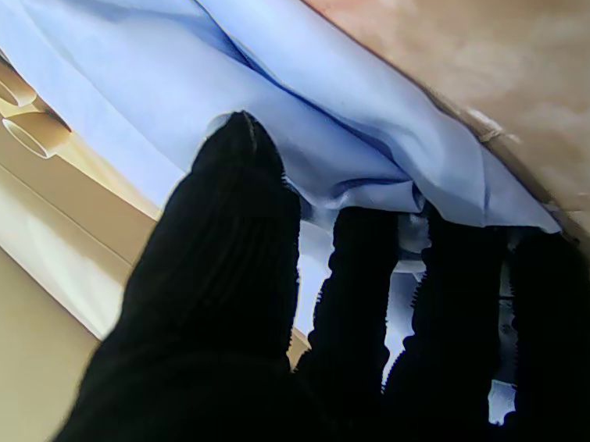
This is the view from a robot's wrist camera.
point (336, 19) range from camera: 11.4 cm
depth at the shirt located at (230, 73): 12.9 cm
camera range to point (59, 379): 45.1 cm
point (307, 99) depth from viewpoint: 12.5 cm
